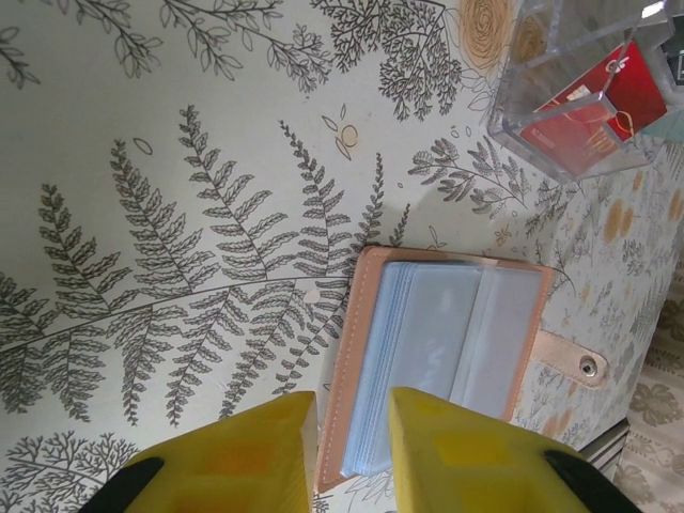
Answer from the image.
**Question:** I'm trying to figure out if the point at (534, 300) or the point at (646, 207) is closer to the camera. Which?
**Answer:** The point at (534, 300).

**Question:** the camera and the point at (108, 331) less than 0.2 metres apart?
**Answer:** Yes.

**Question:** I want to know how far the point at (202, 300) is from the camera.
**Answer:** 0.124 metres.

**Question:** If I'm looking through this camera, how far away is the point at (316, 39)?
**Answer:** 0.127 metres.

